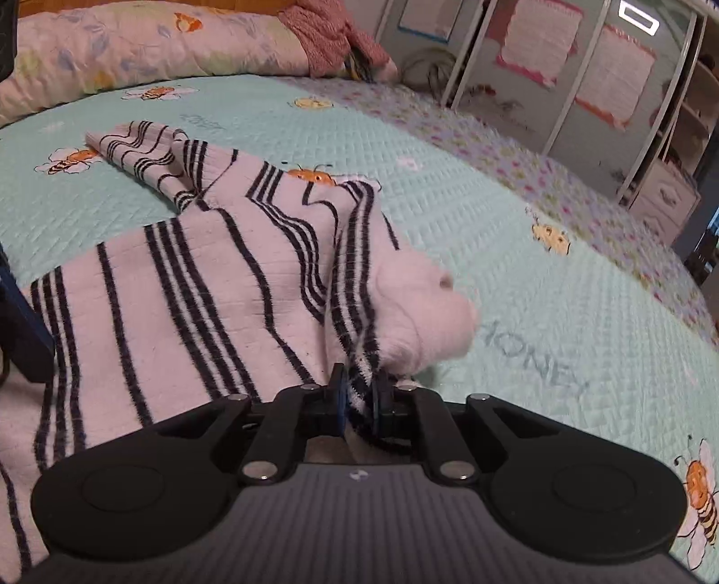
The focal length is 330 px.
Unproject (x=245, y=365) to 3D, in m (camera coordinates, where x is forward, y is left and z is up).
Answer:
(0.155, 0.057, -0.035)

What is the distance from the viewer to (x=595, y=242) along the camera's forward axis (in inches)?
21.20

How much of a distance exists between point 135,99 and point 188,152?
49.1cm

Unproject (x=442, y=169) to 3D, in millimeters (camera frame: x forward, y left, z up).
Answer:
(537, -141, 212)

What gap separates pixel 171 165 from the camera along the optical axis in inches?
11.35

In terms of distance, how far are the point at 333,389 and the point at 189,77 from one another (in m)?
0.99

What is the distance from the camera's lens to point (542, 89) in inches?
61.70

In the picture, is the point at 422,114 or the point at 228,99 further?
the point at 422,114

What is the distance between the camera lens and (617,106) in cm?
132.0

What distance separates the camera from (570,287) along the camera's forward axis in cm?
36.3

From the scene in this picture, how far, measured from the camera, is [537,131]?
67.81 inches

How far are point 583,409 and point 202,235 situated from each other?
0.31 meters

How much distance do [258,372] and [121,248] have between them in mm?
122

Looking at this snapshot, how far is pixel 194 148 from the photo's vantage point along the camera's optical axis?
0.893ft

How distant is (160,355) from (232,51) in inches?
38.85

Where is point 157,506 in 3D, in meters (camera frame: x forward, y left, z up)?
(0.040, 0.034, -0.036)

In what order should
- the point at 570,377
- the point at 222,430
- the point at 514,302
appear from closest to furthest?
the point at 222,430
the point at 570,377
the point at 514,302

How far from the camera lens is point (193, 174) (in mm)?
264

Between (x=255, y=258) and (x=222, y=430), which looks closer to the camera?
(x=222, y=430)

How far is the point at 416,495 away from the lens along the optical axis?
0.163 ft

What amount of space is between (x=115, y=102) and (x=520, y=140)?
6.988ft

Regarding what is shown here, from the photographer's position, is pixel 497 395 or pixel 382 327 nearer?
pixel 382 327

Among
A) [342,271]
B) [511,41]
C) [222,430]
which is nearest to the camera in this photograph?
[222,430]
